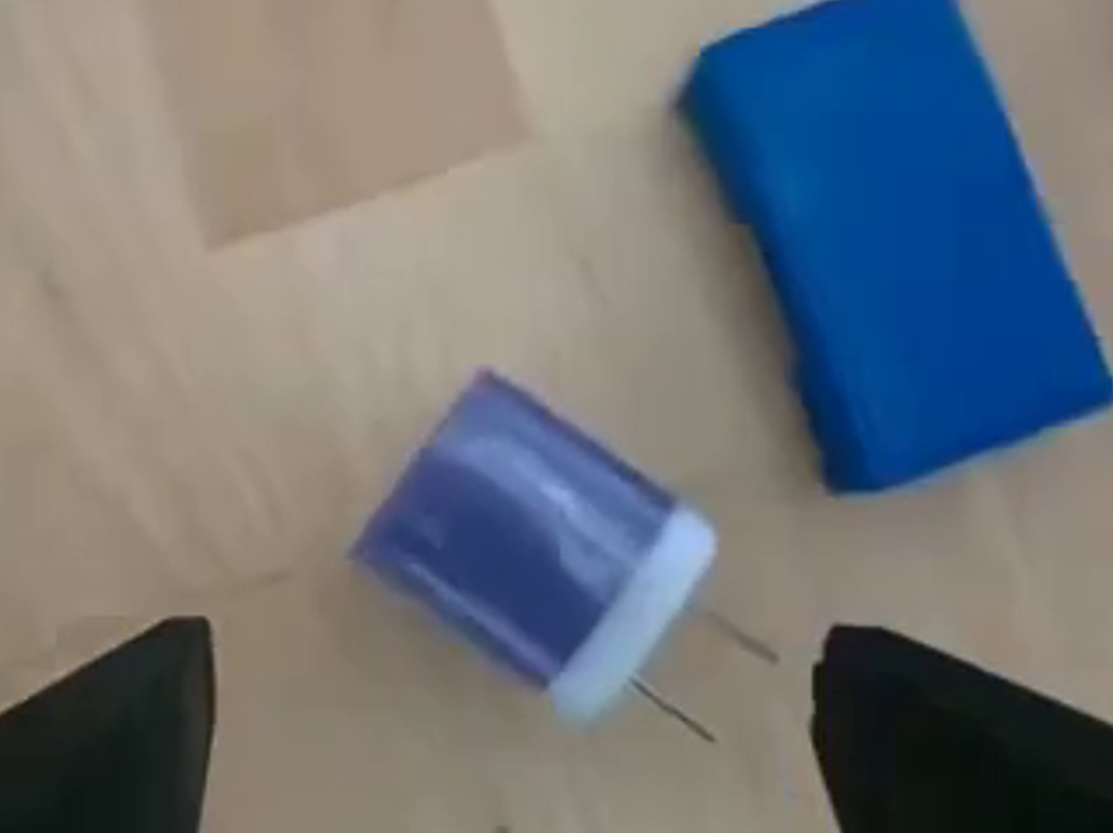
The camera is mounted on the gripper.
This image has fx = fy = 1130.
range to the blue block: 0.141 metres
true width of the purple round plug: 0.033 metres
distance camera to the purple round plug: 0.121 metres
